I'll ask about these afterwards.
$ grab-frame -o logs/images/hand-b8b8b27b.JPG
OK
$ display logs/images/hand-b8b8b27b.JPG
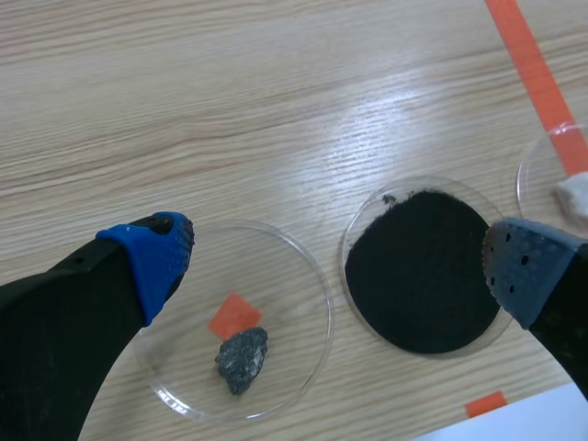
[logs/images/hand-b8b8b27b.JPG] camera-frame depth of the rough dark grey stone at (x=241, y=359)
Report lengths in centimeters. 17.0 cm
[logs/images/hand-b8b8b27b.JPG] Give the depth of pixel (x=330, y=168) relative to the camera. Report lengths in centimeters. 20.0 cm
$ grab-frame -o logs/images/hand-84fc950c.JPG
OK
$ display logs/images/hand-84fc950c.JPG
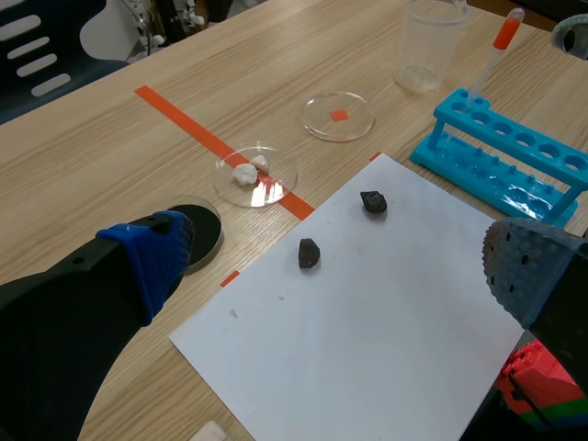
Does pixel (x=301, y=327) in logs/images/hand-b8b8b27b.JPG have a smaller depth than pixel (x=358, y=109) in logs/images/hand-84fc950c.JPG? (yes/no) Yes
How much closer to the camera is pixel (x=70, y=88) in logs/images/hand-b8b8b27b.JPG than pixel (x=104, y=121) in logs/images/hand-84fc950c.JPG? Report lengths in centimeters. 25.5 cm
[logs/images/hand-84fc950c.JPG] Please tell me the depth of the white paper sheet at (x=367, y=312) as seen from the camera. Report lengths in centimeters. 31.0 cm
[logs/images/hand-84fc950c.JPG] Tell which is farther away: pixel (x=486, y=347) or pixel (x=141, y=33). Pixel (x=141, y=33)
